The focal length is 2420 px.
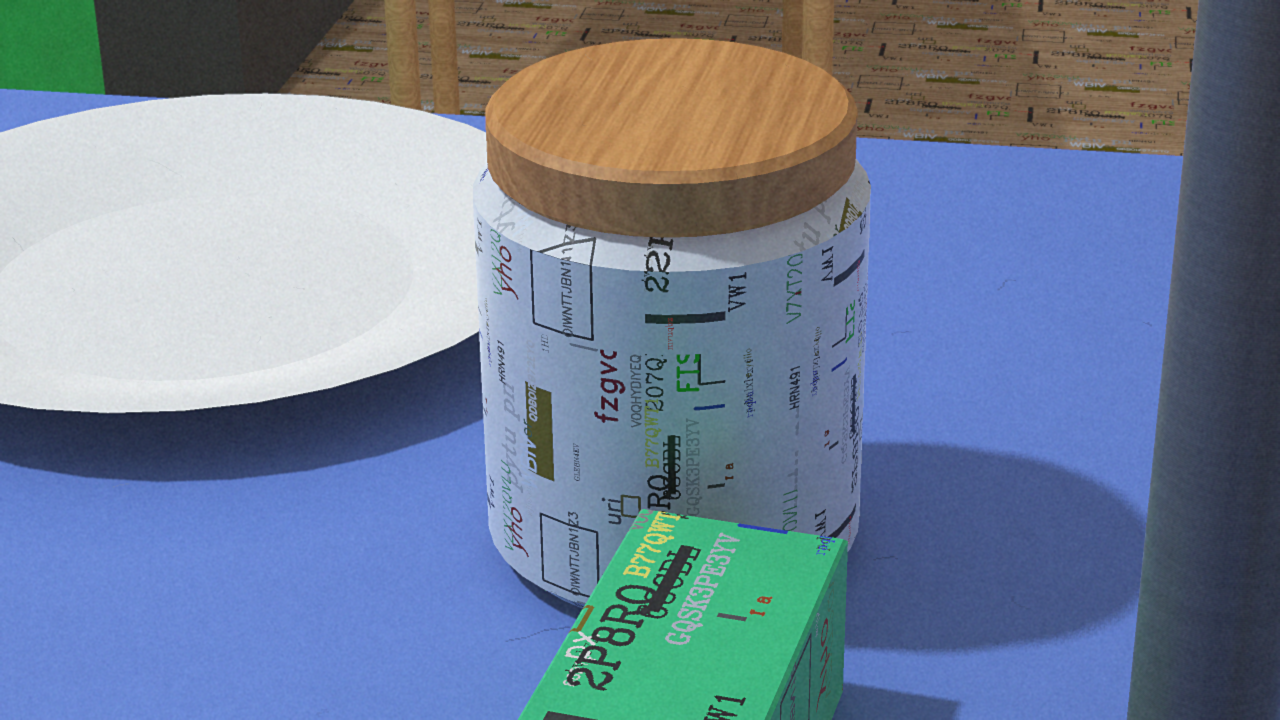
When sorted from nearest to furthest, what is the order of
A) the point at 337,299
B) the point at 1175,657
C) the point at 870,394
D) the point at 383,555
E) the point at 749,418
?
the point at 1175,657
the point at 749,418
the point at 383,555
the point at 870,394
the point at 337,299

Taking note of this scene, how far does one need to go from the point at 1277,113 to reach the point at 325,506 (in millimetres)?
333

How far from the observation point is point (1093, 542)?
1.873 ft

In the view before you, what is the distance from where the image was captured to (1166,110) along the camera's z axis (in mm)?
2754

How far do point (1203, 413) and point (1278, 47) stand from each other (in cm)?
5.3

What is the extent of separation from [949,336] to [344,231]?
185 mm

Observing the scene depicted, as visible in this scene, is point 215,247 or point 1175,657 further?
point 215,247

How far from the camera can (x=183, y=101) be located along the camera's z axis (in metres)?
0.773

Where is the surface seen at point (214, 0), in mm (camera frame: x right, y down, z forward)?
(-469, -396, 2666)

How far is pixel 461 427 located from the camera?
24.54 inches

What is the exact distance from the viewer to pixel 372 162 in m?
0.748

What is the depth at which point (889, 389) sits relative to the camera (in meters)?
0.638

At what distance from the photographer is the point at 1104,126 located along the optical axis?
2714mm

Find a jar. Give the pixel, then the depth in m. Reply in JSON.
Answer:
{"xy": [668, 299], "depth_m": 0.498}

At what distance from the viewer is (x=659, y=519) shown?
1.664ft

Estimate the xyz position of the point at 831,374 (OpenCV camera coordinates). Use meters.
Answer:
(0.042, 0.003, 0.525)

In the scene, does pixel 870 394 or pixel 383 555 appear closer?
pixel 383 555
